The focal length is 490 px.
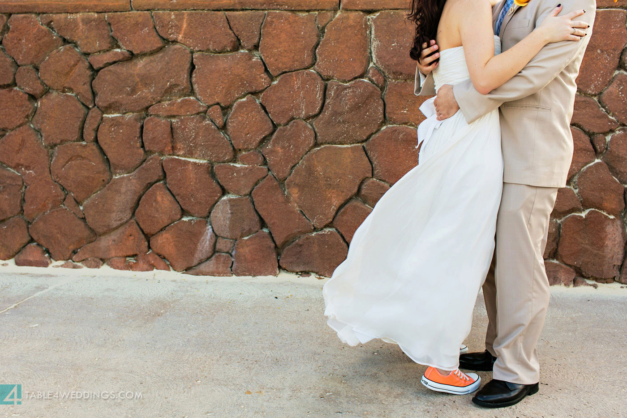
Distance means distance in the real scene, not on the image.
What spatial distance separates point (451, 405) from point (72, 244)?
2.38m

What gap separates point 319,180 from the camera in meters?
2.75

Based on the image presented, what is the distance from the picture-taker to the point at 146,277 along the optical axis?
2898 millimetres

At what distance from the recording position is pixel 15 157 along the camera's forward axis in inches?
117

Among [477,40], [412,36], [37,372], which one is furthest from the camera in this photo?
[412,36]

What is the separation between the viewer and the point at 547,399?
67.2 inches

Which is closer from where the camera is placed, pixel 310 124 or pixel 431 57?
pixel 431 57

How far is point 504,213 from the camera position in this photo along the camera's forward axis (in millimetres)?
1663

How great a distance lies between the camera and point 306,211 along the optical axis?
279 cm

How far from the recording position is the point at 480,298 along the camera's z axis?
2650 mm

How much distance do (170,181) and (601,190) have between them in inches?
92.8

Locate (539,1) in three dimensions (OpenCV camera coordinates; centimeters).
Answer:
(73, -67, 160)

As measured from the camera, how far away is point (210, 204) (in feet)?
9.30

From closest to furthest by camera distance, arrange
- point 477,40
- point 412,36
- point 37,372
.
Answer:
point 477,40, point 37,372, point 412,36

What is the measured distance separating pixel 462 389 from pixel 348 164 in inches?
53.5

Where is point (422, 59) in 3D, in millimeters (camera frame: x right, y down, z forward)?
(408, -560, 1842)

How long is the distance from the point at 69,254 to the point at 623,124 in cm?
321

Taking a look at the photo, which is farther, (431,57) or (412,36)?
(412,36)

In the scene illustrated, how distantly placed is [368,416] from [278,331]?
2.36 ft

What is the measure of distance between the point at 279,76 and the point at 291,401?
1.73 m

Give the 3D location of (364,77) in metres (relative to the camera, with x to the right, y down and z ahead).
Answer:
(0.28, -0.71, 2.66)

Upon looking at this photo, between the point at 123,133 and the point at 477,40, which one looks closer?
the point at 477,40

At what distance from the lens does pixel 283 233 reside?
2824mm
